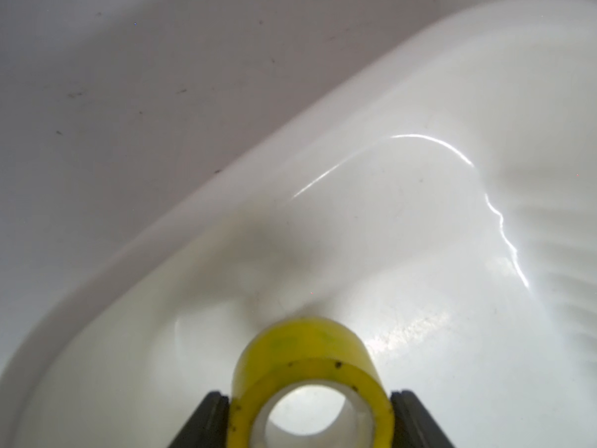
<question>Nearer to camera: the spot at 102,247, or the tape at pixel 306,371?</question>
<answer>The tape at pixel 306,371</answer>
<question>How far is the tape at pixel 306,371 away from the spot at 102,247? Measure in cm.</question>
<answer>8.6 centimetres</answer>
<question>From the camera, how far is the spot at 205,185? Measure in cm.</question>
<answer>11.9 centimetres</answer>
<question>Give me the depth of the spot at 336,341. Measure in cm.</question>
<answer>8.7 centimetres</answer>
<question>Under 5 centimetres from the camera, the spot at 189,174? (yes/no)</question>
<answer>No</answer>
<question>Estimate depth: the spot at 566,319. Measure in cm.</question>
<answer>12.9 centimetres</answer>
